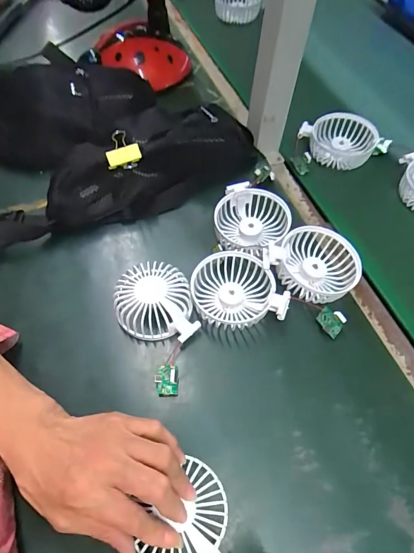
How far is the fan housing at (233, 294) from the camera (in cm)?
40.0
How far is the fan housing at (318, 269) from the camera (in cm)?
40.3
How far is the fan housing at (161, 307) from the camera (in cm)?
39.6
